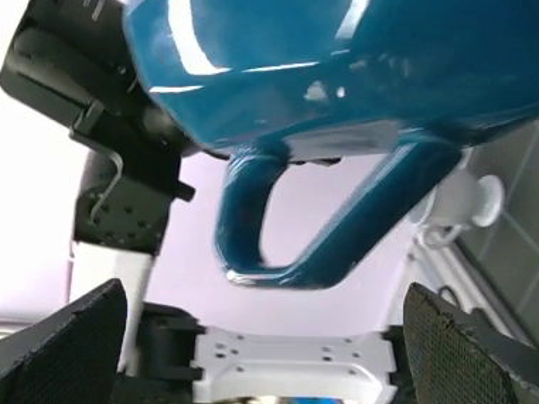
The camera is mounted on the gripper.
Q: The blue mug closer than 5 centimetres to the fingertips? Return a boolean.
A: false
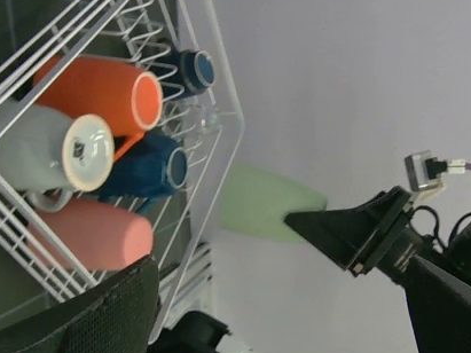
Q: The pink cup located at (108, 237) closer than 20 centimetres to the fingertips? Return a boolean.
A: false
